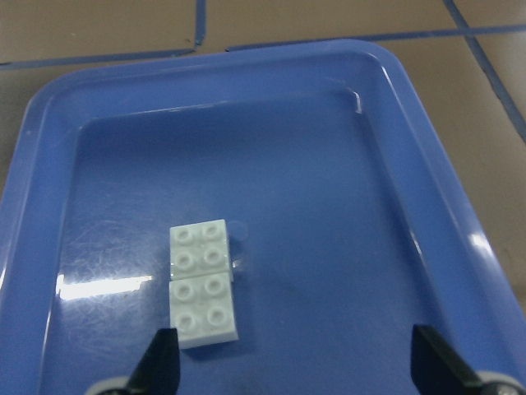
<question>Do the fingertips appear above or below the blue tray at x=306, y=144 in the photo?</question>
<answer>The fingertips appear below the blue tray at x=306, y=144 in the photo.</answer>
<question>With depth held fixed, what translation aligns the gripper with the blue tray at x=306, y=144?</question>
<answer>1.8cm to the right and 8.6cm up should do it.</answer>
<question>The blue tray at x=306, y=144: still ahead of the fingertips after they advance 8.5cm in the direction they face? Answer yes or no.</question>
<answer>Yes</answer>
